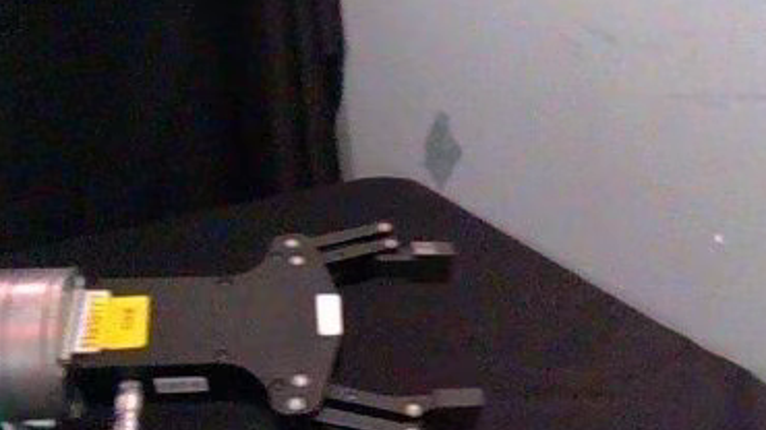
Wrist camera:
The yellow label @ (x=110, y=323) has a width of 0.024 metres.
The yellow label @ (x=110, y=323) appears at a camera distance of 0.297 metres.
